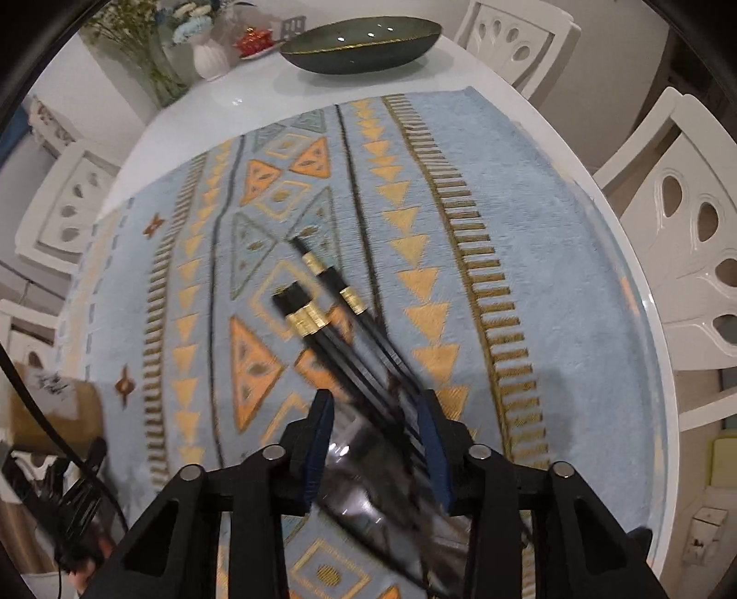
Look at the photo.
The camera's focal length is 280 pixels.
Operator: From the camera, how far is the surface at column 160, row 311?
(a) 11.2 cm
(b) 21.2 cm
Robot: (b)
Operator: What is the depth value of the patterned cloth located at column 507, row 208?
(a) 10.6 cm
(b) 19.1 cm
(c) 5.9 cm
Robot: (b)
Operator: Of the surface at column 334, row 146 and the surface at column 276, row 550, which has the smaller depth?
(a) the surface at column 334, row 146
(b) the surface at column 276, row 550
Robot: (b)
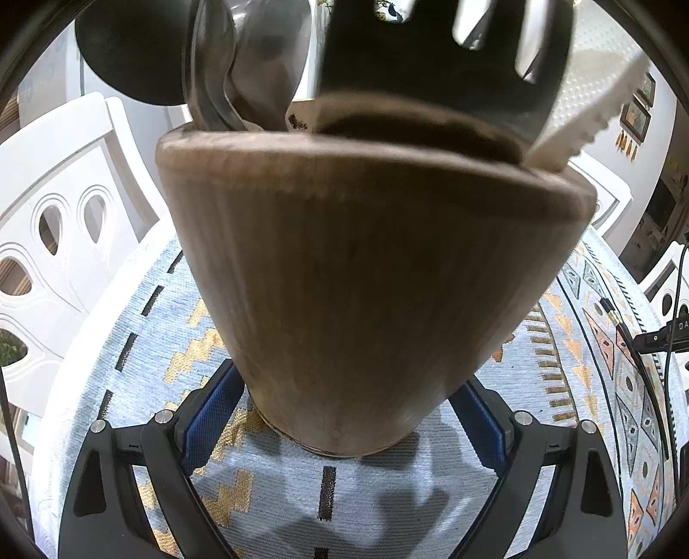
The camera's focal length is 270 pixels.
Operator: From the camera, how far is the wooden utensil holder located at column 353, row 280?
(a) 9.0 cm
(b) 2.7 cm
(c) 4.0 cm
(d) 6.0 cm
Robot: (c)
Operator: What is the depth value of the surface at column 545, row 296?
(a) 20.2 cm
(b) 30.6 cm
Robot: (a)
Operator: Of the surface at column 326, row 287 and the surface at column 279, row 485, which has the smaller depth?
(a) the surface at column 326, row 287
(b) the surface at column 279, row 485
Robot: (a)
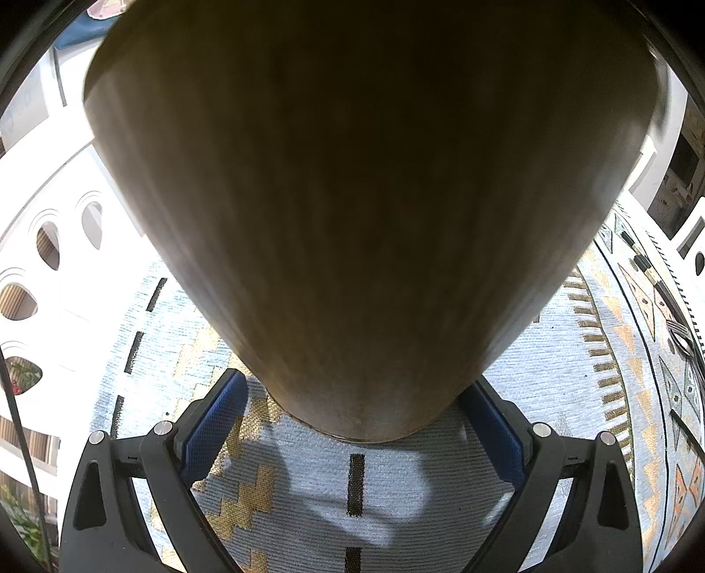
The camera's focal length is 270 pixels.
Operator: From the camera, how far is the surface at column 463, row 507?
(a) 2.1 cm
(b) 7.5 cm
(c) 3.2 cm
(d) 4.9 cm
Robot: (b)
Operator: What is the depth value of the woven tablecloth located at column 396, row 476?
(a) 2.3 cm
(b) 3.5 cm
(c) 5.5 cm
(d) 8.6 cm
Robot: (d)
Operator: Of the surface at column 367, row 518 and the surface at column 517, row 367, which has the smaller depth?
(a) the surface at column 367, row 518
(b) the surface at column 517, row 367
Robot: (a)
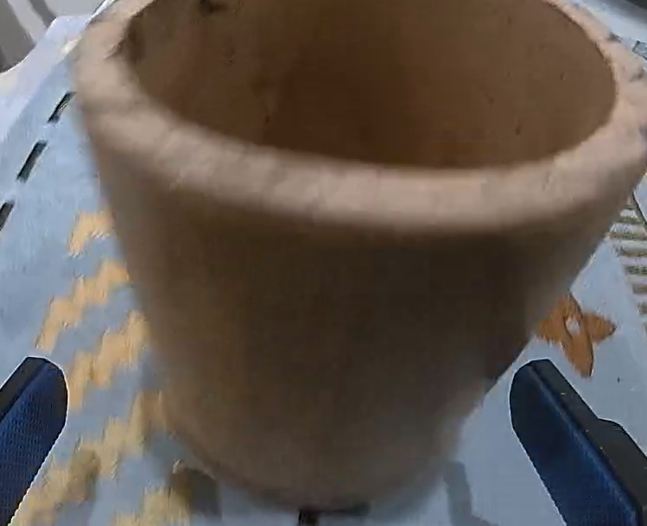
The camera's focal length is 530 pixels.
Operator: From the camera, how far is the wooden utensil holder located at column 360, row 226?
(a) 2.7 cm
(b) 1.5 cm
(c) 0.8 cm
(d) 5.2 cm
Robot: (d)
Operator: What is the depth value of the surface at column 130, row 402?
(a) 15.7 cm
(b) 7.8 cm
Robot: (a)
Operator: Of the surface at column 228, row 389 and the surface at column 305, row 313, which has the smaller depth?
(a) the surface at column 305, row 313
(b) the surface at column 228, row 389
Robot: (a)
